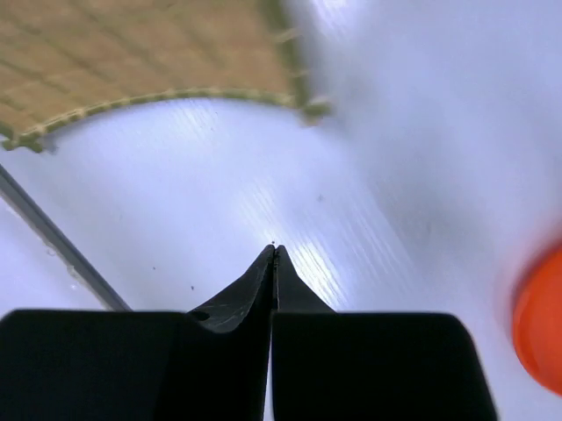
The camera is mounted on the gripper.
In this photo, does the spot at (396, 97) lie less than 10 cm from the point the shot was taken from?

No

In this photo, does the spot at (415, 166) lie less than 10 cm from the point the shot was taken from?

No

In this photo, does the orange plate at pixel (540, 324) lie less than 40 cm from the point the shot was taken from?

Yes

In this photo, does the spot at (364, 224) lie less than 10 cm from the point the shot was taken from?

No

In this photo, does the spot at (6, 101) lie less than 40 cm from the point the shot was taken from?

Yes

